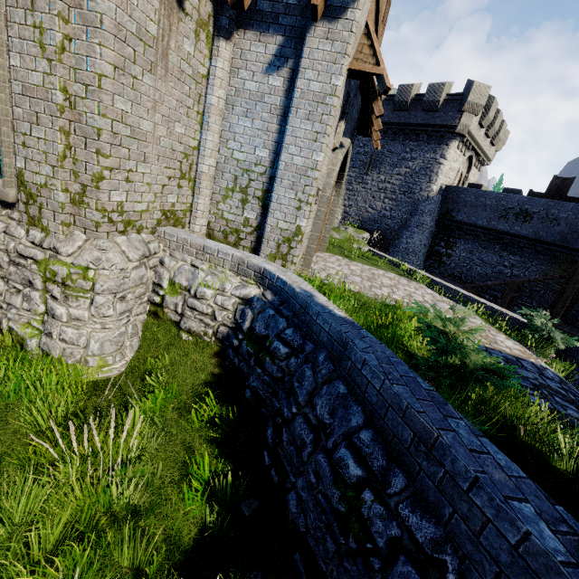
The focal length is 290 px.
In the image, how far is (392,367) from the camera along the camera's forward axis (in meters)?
3.17

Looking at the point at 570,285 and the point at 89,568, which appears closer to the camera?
the point at 89,568

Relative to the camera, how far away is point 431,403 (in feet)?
8.91

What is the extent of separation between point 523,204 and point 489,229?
2.48m

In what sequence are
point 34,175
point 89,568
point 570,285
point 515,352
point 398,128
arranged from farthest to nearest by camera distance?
point 398,128
point 570,285
point 515,352
point 34,175
point 89,568

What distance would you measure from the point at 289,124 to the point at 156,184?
3206mm

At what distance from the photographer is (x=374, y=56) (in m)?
6.21

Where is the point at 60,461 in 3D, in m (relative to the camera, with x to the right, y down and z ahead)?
(-2.86, 2.15, 3.61)

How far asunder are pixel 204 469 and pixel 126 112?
5851 millimetres

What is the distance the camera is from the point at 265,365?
4480 mm

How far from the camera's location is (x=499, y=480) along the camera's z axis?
2043mm

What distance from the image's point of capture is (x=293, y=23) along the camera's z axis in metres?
6.13

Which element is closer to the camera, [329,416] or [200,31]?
[329,416]

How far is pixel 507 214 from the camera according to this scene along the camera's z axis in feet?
68.6

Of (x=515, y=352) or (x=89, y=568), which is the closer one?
(x=89, y=568)

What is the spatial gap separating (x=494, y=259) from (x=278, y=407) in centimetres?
2402

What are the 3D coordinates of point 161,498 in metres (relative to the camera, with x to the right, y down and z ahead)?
(-1.56, 2.54, 3.53)

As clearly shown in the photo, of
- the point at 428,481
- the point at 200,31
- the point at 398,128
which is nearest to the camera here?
the point at 428,481

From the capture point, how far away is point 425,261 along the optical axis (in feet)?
85.9

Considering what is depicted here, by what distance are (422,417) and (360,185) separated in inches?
1113

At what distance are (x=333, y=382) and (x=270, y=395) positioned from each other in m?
1.29

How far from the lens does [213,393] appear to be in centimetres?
523

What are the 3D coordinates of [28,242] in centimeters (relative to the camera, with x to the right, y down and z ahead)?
(-473, -86, 525)
